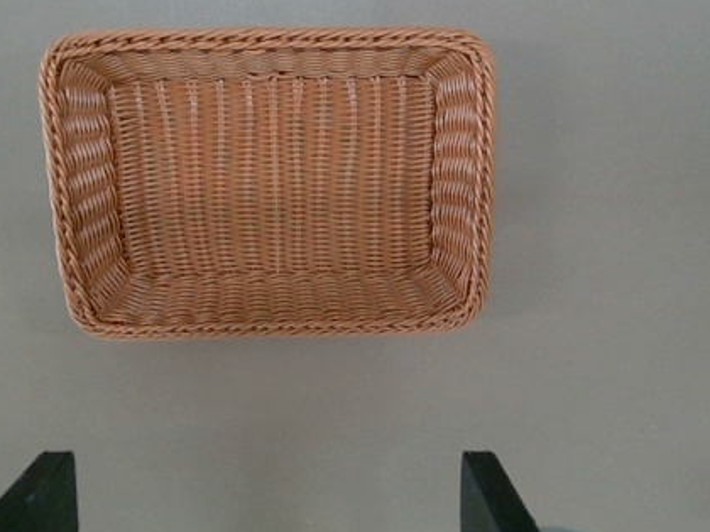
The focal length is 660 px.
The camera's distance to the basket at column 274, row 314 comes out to fifty-five centimetres.
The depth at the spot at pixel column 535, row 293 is sixty-two centimetres.
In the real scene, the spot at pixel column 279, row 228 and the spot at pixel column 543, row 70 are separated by twenty-six centimetres, point to point.
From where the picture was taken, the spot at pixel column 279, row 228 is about fifty-eight centimetres away.
